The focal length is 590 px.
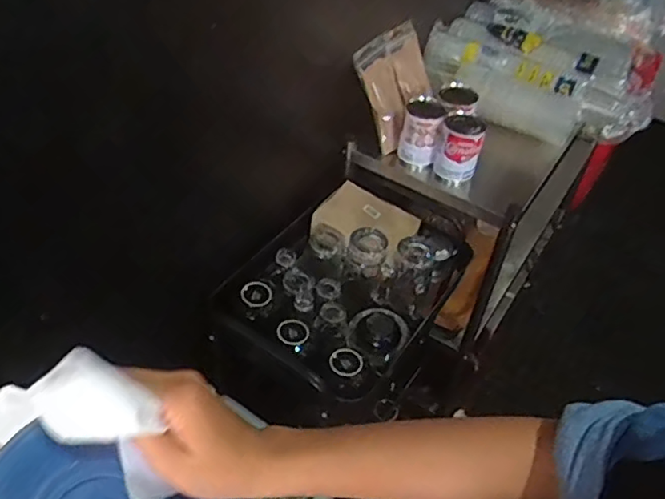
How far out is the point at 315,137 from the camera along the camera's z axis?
3.417ft

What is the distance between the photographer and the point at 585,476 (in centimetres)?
34.6

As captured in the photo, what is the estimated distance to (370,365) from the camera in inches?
35.15

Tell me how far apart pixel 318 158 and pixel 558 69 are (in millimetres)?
566

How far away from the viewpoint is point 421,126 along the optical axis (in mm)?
1013

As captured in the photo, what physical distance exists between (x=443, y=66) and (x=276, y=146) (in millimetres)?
408

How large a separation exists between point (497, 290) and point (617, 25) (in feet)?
2.248

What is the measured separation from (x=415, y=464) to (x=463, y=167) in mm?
724

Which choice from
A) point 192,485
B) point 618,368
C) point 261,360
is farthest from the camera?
point 618,368

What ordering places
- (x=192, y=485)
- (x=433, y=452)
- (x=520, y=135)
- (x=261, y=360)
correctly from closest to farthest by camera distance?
(x=192, y=485), (x=433, y=452), (x=261, y=360), (x=520, y=135)

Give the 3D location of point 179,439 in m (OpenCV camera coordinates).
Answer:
(-0.088, 0.110, 0.337)

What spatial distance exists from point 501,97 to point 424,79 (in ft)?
0.503

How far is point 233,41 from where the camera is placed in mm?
880

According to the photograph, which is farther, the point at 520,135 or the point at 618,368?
the point at 618,368

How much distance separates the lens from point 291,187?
3.490ft

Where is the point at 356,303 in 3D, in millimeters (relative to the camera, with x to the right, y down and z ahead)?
(42, 93, 1015)

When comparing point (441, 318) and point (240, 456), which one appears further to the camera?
point (441, 318)

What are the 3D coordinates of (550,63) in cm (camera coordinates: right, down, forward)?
(45.6, -39.0, 124.2)

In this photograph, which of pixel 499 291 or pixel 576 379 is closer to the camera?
pixel 499 291

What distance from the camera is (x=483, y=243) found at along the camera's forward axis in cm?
124.1

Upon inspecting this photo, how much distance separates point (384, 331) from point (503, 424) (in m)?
0.507

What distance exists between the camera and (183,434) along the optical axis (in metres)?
0.337

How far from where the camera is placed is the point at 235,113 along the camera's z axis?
94.8 cm
